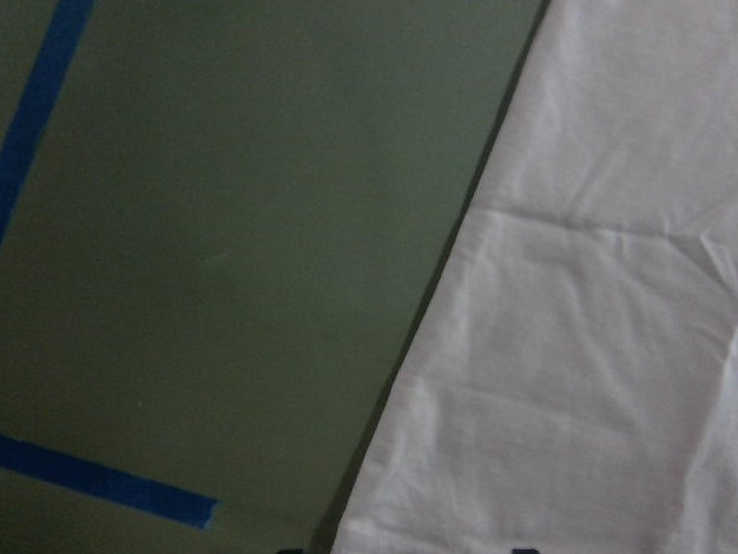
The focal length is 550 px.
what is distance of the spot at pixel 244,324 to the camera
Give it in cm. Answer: Approximately 17.2 cm
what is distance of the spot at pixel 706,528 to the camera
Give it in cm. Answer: Approximately 18.7 cm
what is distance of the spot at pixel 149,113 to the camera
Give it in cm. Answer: Approximately 17.1 cm
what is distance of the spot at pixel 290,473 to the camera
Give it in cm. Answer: Approximately 17.3 cm
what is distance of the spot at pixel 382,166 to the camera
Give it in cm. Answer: Approximately 17.8 cm
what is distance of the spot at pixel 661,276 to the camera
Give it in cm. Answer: Approximately 18.6 cm
